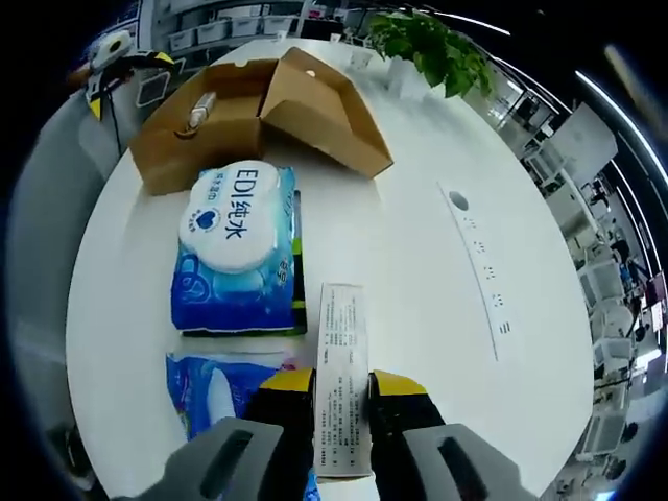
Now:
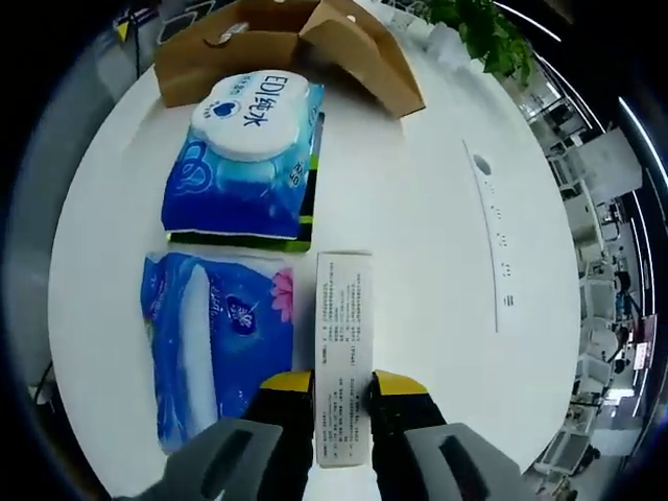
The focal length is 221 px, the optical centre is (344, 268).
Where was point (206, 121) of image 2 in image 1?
[192, 235]
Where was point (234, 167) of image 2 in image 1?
[227, 279]
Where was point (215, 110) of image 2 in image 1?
[198, 221]
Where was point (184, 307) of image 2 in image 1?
[211, 402]
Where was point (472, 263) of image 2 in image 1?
[462, 305]
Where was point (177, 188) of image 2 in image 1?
[182, 298]
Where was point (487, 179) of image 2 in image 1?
[466, 214]
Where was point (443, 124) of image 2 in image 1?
[415, 170]
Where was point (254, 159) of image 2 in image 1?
[242, 270]
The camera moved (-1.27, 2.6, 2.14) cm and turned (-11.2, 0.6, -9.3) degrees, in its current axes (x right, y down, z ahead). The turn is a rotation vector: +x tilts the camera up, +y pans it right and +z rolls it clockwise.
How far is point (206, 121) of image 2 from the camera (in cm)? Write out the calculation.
In image 1: (192, 235)
Lens distortion: too large to triangulate
Depth by eye ≈ 8.8 cm
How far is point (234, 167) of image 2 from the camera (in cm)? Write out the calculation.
In image 1: (227, 279)
Lens distortion: too large to triangulate
Depth by eye ≈ 9.9 cm
